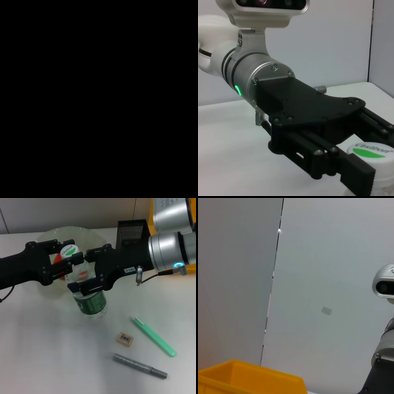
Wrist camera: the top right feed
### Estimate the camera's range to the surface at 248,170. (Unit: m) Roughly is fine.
0.48

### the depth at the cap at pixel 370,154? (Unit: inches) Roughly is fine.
6

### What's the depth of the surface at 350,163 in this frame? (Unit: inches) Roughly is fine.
6

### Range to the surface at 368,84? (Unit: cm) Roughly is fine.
81

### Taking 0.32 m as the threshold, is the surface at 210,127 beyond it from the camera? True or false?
True.

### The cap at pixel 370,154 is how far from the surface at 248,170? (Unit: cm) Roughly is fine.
37

